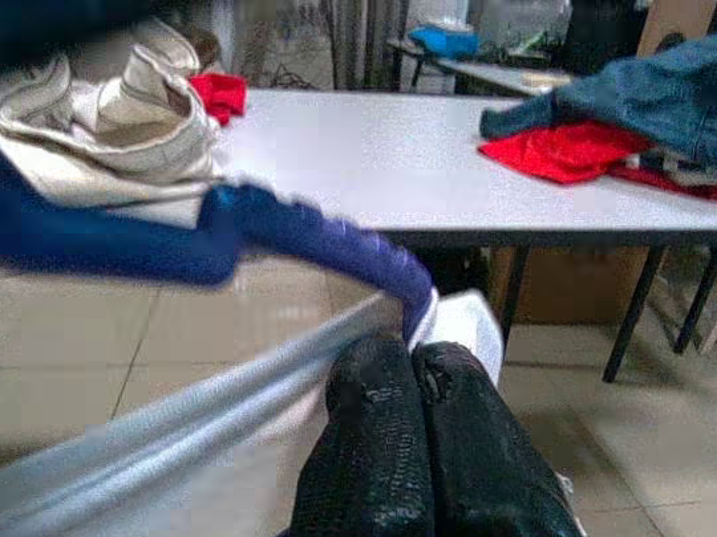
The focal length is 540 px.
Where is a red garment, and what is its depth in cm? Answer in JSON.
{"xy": [221, 92], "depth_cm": 68.3}
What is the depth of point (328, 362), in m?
0.10
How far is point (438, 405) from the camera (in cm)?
7.3
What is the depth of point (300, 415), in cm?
9.7
